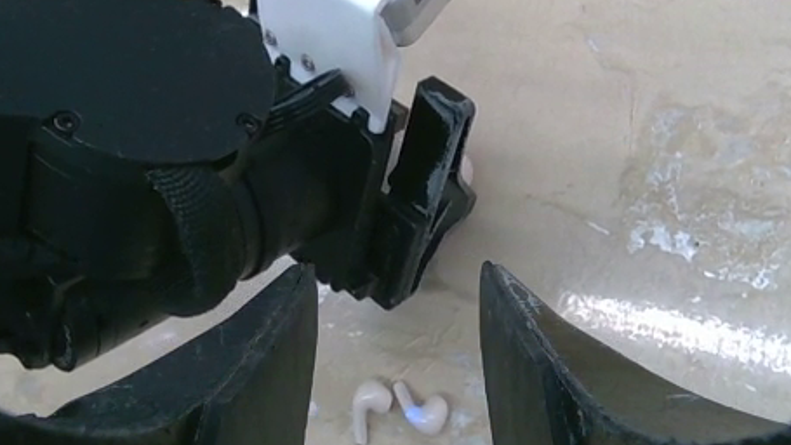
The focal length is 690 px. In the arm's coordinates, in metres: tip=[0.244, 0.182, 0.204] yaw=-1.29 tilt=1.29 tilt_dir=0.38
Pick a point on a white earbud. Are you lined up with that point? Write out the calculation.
White earbud: pixel (428, 419)
Going straight down, the gripper lands at: (531, 385)
Gap right in the picture ≈ -0.046 m
Gap up in the picture ≈ -0.014 m
Picture right, in the arm's axes = (cos(yaw), sin(yaw)) = (cos(-1.29), sin(-1.29)) = (0.277, -0.961)
Picture up, in the arm's axes = (-sin(yaw), cos(yaw)) = (0.961, 0.277)
Move = gap right × picture right + gap up × picture up = -0.046 × (0.277, -0.961) + (-0.014) × (0.961, 0.277) = (-0.026, 0.040) m
Goal = tip + move = (0.244, 0.182) + (-0.026, 0.040) = (0.218, 0.222) m
Distance to move = √((-0.026)² + 0.040²) = 0.048 m
Lined up (within 0.02 m)? 0.048 ≥ 0.02, so no
